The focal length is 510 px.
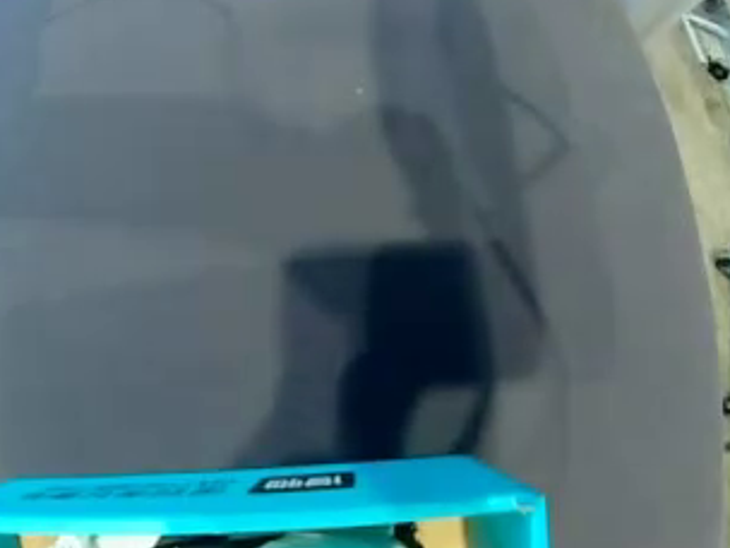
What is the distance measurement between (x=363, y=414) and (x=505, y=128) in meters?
0.252

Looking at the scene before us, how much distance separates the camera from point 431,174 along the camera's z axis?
381 mm

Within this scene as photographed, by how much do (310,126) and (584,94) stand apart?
0.240 metres

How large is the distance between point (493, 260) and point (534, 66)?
0.195m

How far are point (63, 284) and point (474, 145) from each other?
0.339 metres

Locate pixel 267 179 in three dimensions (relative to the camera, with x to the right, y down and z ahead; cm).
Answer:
(-7.2, -7.4, 37.7)

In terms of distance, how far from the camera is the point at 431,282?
36.0 cm

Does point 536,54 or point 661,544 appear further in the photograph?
point 536,54

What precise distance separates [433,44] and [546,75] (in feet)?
0.330

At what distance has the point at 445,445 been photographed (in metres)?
0.331

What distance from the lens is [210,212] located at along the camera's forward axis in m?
0.370

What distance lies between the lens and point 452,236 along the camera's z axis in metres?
0.369

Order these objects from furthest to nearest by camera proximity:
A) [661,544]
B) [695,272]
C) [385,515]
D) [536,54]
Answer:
[536,54], [695,272], [661,544], [385,515]

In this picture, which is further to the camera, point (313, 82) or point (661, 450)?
point (313, 82)

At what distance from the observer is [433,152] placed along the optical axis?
1.265 ft

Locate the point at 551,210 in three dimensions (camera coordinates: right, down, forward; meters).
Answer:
(0.143, -0.055, 0.378)

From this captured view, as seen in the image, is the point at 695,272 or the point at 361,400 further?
the point at 695,272

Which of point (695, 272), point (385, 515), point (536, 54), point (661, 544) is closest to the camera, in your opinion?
point (385, 515)

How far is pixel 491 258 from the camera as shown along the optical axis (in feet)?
1.200

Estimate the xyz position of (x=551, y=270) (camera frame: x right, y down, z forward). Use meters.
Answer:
(0.139, -0.007, 0.365)

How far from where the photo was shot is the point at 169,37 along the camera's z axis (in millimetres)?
414

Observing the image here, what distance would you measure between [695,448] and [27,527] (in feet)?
1.528

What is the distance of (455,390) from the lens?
13.44 inches
